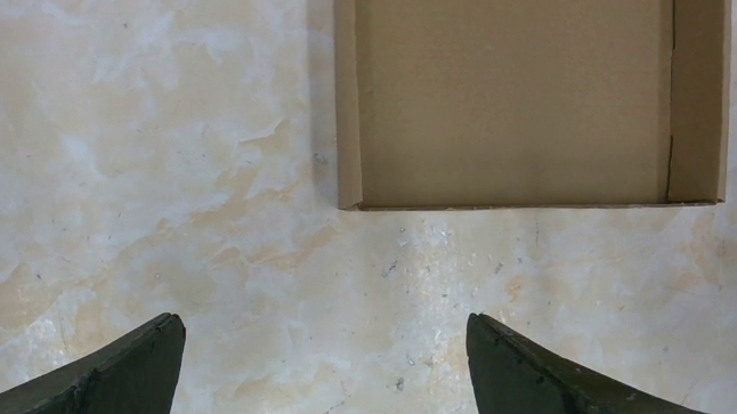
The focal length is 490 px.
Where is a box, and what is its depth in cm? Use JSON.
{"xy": [527, 97], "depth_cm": 27.0}
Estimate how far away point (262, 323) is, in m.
0.26
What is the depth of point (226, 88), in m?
0.25
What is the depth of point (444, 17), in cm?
26.2
